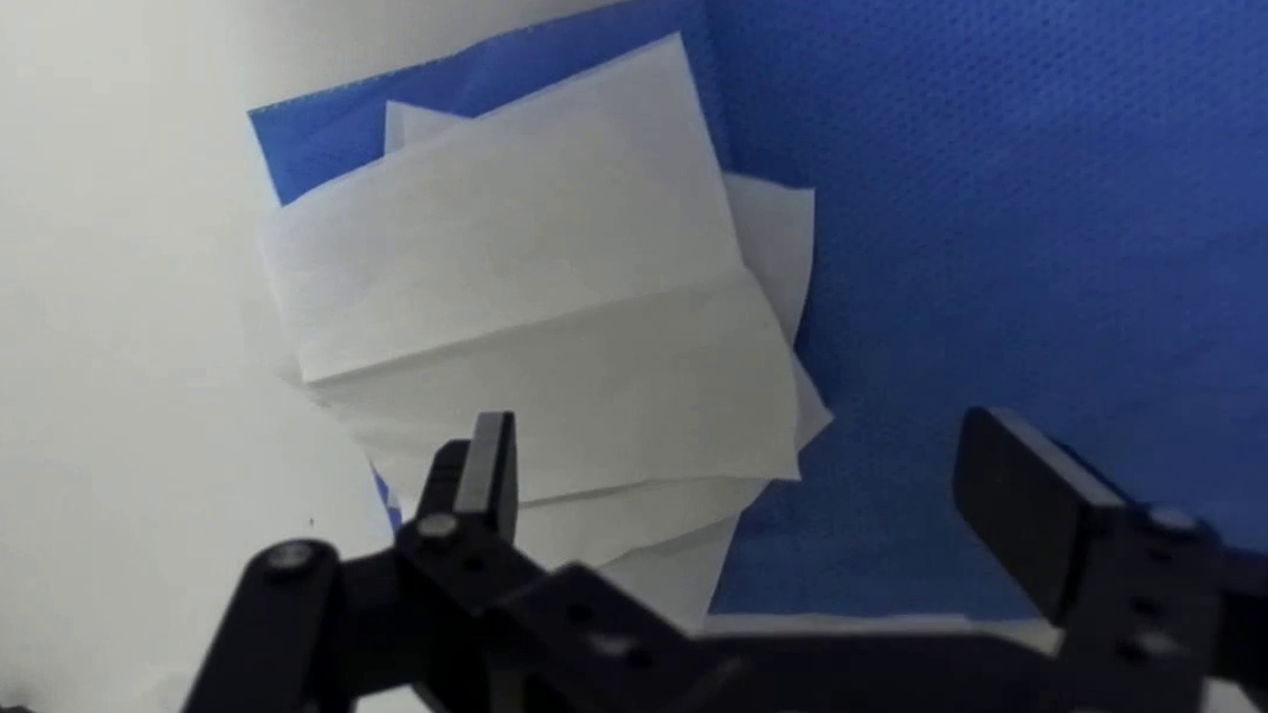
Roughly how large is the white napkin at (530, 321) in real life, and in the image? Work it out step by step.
Real span ≈ 15.3 cm
Endpoints: (463, 126), (589, 490)
Span in the image = √((589 - 463)² + (490 - 126)²) = 385 px
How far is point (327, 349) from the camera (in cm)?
33.2
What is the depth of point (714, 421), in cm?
29.8
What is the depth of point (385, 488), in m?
0.388
